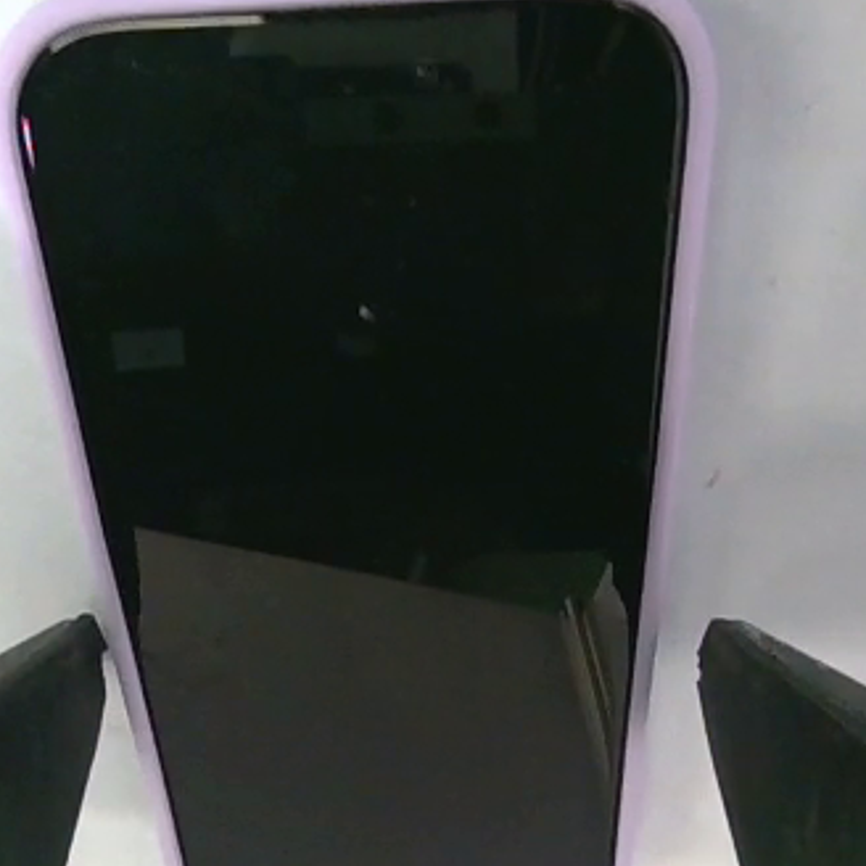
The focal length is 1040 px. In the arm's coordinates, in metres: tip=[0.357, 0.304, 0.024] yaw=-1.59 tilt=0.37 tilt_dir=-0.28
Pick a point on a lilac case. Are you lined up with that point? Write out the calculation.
Lilac case: at (106, 1)
Going straight down, the gripper lands at: (399, 633)
Error right in the image ≈ -0.029 m
Error up in the image ≈ 0.083 m
Image right, in the arm's axes = (cos(yaw), sin(yaw)) = (cos(-1.59), sin(-1.59)) = (-0.019, -1.000)
Image up, in the arm's axes = (-sin(yaw), cos(yaw)) = (1.000, -0.019)
Move = error right × image right + error up × image up = -0.029 × (-0.019, -1.000) + 0.083 × (1.000, -0.019) = (0.084, 0.027) m
New position = tip + move = (0.357, 0.304) + (0.084, 0.027) = (0.441, 0.331) m
Distance to move = √(0.084² + 0.027²) = 0.088 m
Lined up (within 0.02 m)? 0.088 ≥ 0.02, so no
